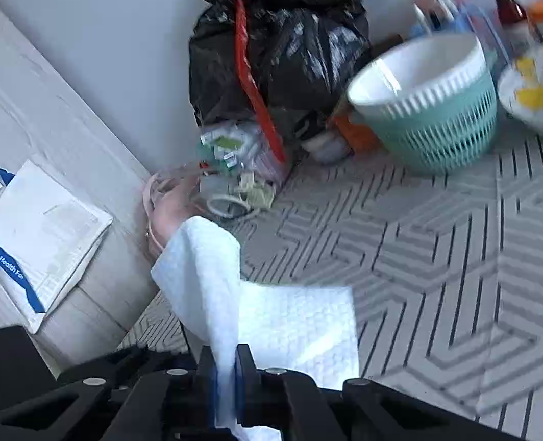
Is the point at 520,65 located more distant from the camera compared to the point at 124,65? Return a boolean.
false

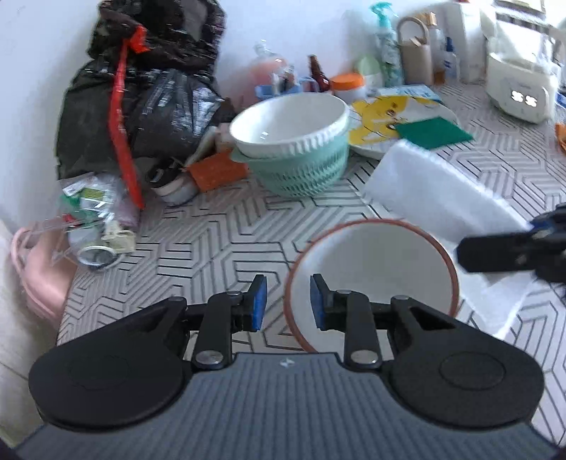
Is the point at 70,181 located more distant from the camera compared to the point at 252,326? Return a boolean.
true

